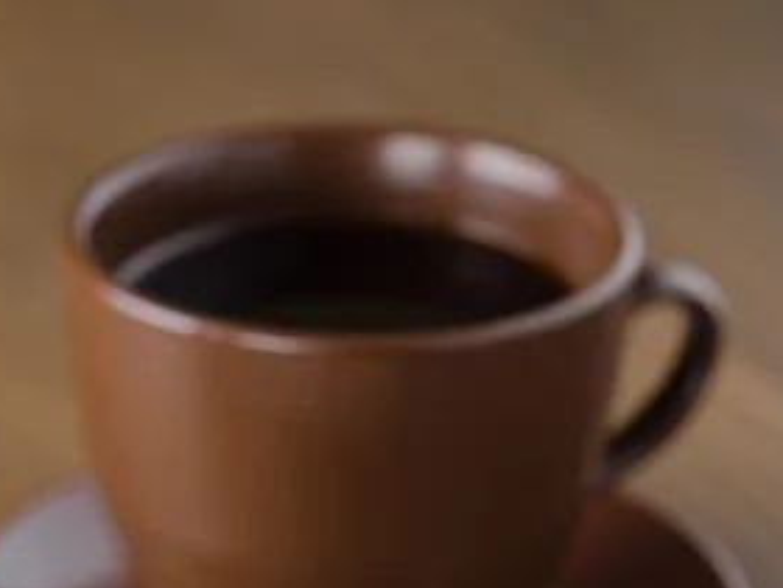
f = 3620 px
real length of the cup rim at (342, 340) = 9.8 centimetres
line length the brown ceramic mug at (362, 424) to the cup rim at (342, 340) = 1.5 centimetres
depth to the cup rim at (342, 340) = 59.3 centimetres
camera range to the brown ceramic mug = 60.0 centimetres
